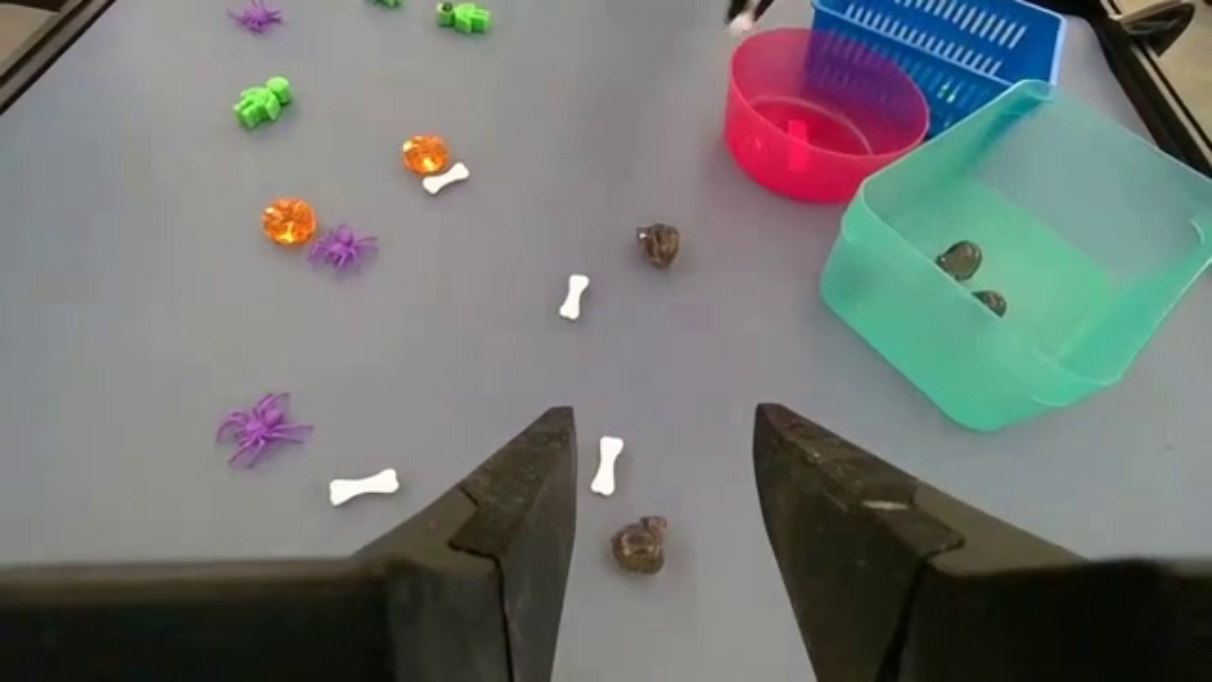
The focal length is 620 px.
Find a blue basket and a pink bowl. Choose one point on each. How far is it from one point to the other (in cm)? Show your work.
Blue basket: at (970, 46), depth ≈ 44.0 cm
Pink bowl: at (826, 114), depth ≈ 40.6 cm
Difference across the image ≈ 13.3 cm
Depth difference = 44.0 − 40.6 = 3.4 cm
Straight-line distance = √(difference across the image² + depth difference²) = √(13.3² + 3.4²) = 13.7 cm
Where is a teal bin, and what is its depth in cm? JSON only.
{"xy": [1036, 182], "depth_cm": 36.9}
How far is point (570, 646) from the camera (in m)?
0.218
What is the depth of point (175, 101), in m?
0.340
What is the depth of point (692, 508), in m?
0.251
